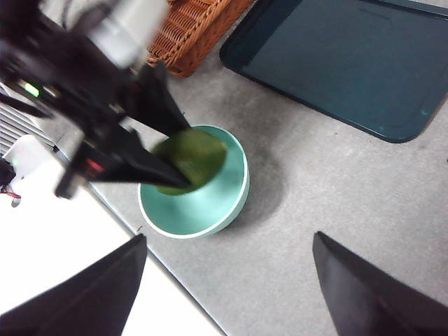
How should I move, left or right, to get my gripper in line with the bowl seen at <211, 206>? left
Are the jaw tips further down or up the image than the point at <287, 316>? up
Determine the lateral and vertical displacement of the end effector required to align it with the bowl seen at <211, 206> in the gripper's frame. left by 21 millimeters, then down by 95 millimeters
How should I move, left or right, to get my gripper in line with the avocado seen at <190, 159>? left
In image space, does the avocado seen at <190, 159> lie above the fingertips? yes
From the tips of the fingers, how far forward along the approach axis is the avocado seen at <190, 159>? 149 millimeters
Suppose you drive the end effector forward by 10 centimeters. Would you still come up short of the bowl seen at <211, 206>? yes
